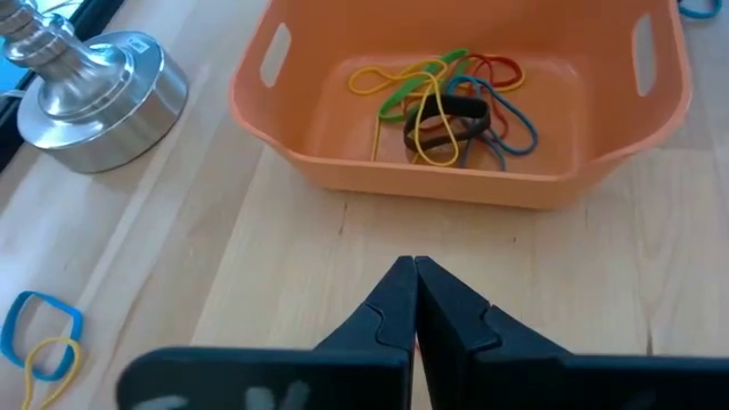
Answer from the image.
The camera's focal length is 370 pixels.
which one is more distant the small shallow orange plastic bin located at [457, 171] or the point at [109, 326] The point at [109, 326]
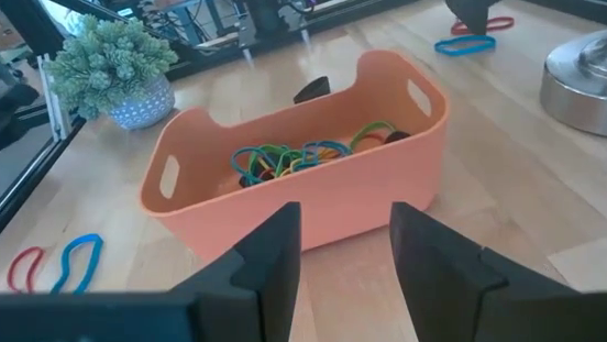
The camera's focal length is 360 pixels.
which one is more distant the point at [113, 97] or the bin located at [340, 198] The point at [113, 97]
